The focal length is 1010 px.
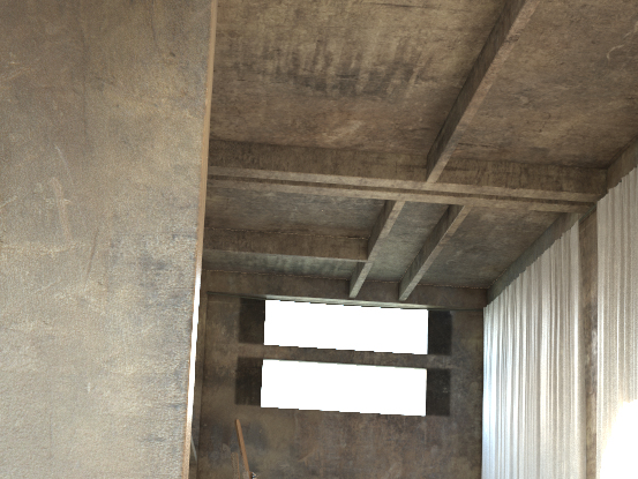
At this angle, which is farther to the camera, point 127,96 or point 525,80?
point 525,80

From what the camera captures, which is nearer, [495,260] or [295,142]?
[295,142]

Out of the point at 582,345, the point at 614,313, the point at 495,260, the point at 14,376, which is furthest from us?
the point at 495,260

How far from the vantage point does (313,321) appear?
5825cm

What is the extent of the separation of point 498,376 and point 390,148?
8999 mm

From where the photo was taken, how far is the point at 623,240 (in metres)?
19.0

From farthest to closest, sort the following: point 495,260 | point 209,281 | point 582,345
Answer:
point 209,281 → point 495,260 → point 582,345

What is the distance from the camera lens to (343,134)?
19.6 m

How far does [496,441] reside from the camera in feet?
85.6

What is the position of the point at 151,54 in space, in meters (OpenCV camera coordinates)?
(-0.79, -0.86, 4.99)

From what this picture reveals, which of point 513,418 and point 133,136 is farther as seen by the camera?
point 513,418

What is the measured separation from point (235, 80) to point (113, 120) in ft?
42.7

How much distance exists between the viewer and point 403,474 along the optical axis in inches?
1097

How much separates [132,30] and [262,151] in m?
15.1

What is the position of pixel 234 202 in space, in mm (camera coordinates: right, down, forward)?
(-1915, -808, 23424)

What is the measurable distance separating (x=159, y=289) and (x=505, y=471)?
2173cm

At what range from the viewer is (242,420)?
1098 inches

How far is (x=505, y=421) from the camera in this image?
83.7ft

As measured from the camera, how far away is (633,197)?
18.6 meters

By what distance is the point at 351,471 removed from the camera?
1092 inches

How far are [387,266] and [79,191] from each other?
23136 millimetres

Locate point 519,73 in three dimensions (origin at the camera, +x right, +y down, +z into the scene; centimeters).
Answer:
(324, -263, 1711)

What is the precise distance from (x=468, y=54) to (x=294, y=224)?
353 inches
